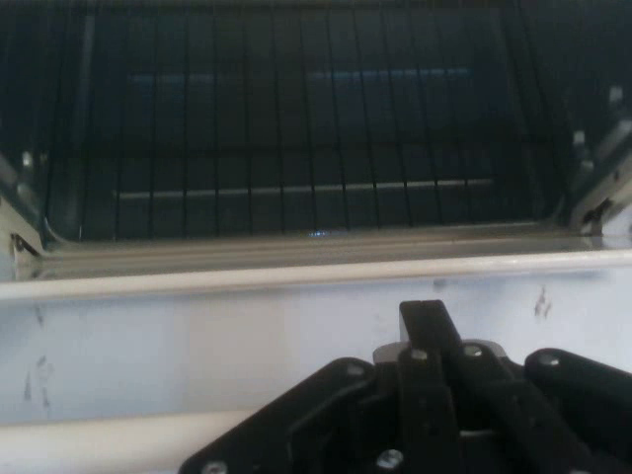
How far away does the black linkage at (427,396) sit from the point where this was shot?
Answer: About 11.6 centimeters.
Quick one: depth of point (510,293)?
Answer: About 46.4 centimeters.
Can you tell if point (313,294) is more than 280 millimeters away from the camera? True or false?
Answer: True.
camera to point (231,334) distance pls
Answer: About 43.8 centimeters.
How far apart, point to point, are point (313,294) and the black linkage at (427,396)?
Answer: About 34.0 centimeters.
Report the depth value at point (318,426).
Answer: About 11.8 centimeters.
